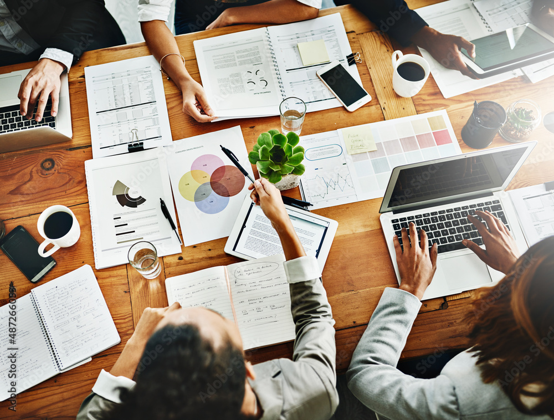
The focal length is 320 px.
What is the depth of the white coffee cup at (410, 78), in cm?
114.6
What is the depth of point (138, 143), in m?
1.12
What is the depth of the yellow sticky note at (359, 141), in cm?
113.1
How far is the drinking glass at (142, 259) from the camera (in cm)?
97.7
